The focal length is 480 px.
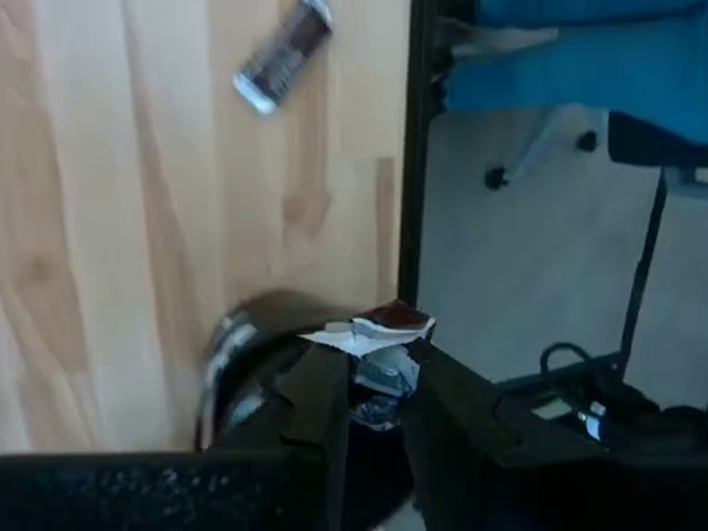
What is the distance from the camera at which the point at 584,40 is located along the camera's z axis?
0.851 meters

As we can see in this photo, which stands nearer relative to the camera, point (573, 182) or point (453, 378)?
point (453, 378)

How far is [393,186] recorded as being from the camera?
0.369 meters

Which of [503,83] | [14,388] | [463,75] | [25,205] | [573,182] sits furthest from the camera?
[573,182]

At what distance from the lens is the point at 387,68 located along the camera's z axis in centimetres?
33.9

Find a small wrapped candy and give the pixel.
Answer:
[379,328]

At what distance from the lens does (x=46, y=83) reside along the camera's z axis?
0.818 feet

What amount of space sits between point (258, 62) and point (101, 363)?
0.218 metres

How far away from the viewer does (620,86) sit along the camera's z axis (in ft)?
2.647

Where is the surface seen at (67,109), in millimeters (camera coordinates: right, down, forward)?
(-160, -87, 257)

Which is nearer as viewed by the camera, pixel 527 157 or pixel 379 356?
pixel 379 356

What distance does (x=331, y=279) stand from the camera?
0.367 meters

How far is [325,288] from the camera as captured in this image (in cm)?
36.7

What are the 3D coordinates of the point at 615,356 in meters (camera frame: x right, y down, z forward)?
(1.157, 0.403, 2.160)

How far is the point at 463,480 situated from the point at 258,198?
0.279 m

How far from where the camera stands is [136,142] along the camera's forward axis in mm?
278

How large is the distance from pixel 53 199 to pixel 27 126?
42 mm

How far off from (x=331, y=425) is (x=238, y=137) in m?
0.271
